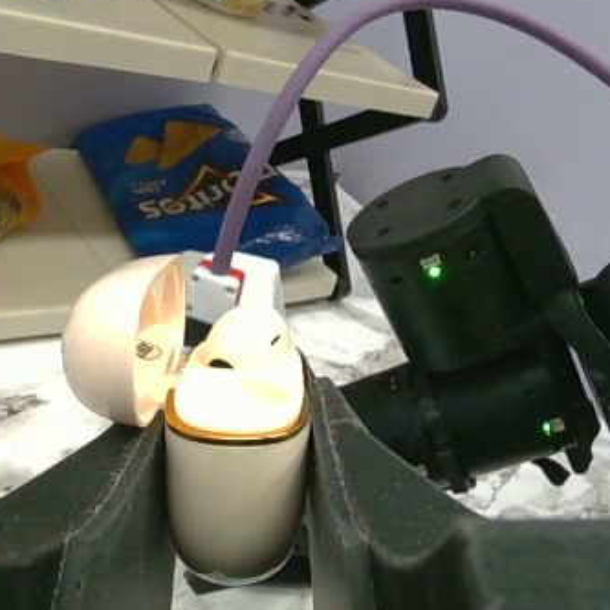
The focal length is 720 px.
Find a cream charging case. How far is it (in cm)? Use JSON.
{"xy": [237, 405], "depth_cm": 11.0}
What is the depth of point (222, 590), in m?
0.42
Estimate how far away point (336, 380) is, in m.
0.63
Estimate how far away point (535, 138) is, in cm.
84.1
